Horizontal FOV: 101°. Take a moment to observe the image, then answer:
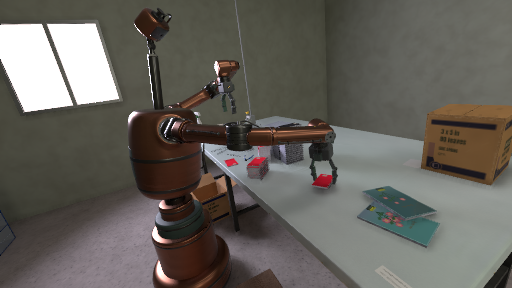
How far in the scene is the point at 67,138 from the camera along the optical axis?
2.698 metres

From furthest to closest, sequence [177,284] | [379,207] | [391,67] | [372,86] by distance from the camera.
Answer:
[372,86]
[391,67]
[177,284]
[379,207]

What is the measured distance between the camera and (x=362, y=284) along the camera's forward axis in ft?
1.830

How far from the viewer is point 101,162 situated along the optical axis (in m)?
2.925

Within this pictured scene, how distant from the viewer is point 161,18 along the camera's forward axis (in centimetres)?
103.7

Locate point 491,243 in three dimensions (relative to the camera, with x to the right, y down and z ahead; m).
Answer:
(0.697, 0.295, 0.625)

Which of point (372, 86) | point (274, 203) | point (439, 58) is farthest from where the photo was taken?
point (372, 86)

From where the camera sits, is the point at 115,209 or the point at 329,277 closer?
the point at 329,277

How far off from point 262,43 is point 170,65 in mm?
1606

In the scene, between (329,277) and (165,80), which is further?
(165,80)

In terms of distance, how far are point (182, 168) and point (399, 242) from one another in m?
0.974

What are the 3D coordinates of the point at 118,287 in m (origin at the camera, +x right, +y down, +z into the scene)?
(-0.995, 1.039, 1.528)

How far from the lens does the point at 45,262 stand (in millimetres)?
1865

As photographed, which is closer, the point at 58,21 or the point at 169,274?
the point at 169,274

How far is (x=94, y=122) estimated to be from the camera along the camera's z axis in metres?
2.795

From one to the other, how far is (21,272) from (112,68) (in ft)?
7.467

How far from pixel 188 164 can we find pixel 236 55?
284.6cm

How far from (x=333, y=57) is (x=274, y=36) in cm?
133.5

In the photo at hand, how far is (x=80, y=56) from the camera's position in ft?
8.477

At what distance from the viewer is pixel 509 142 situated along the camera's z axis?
912mm

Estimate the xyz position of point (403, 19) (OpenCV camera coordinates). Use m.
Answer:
(2.124, -1.793, 3.040)

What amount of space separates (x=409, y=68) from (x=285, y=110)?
2.051 meters

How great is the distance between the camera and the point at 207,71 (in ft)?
10.958
